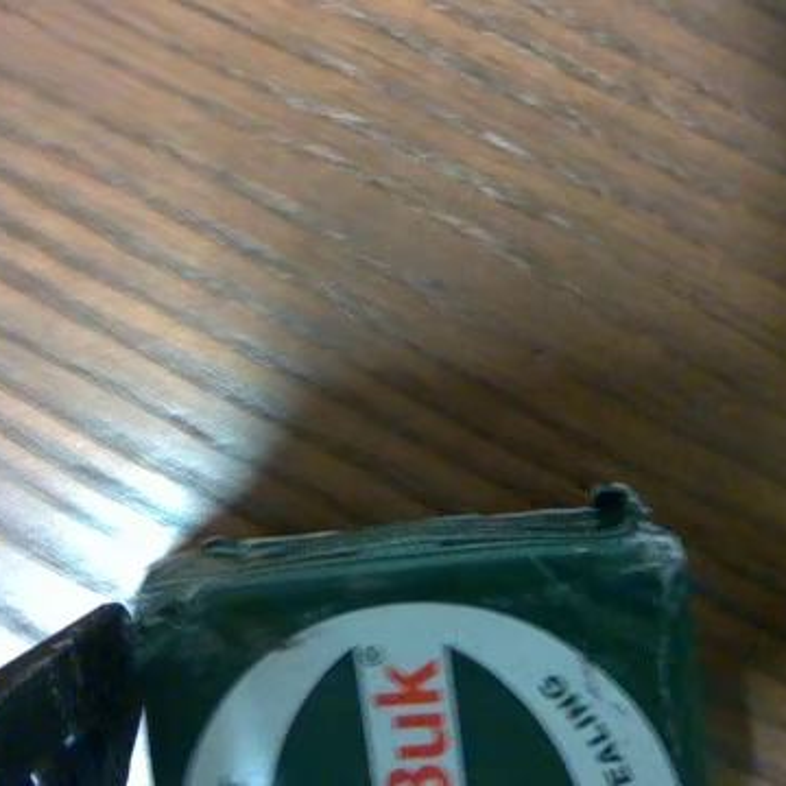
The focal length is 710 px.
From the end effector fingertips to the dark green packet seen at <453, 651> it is 21 millimetres.
